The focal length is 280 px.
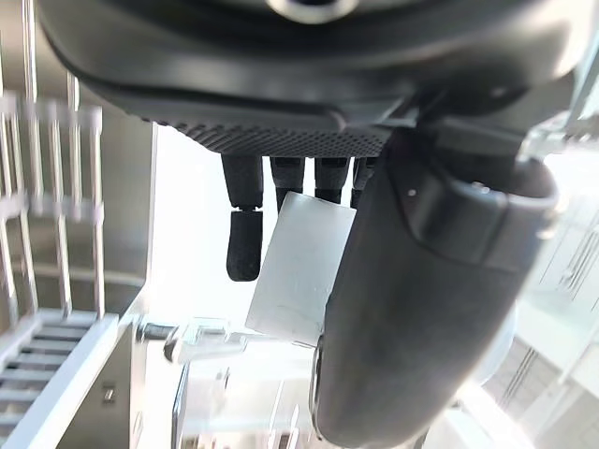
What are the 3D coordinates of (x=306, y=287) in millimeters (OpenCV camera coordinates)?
(-3, 20, 114)

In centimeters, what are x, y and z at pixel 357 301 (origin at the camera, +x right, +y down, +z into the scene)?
(0.9, 1.3, 6.0)

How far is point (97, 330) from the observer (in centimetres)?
28.3

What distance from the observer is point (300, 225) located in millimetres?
122

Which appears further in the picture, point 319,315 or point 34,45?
point 34,45

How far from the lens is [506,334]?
0.385 ft

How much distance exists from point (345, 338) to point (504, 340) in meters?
0.094

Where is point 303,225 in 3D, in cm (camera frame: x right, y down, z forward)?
(-0.5, -0.6, 12.2)

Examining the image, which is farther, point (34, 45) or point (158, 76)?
point (34, 45)

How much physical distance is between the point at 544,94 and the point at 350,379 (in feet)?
0.218

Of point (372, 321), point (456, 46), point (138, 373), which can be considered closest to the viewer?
point (456, 46)

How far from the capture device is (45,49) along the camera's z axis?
0.210 metres

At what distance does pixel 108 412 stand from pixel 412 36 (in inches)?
23.51

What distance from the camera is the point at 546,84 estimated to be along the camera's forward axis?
0.041 m

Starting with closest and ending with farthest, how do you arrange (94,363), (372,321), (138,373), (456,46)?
(456,46) → (372,321) → (94,363) → (138,373)

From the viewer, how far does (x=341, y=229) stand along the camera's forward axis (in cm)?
12.4

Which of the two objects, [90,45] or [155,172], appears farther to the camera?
[155,172]

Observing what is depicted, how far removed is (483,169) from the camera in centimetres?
4.8

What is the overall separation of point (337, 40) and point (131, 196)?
0.407 m

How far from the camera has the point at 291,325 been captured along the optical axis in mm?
113

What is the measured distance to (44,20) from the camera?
39mm

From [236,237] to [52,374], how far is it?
9.31 inches

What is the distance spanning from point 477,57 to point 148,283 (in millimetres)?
465
